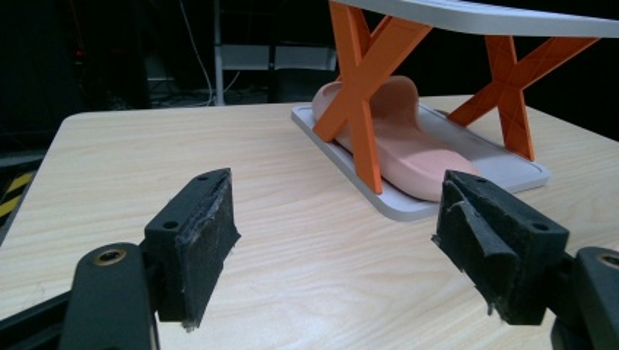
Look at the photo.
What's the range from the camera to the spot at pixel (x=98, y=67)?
approx. 163cm

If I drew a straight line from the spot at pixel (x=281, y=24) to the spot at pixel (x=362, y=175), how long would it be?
approx. 87cm

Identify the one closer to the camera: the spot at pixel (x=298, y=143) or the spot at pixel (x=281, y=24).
the spot at pixel (x=298, y=143)

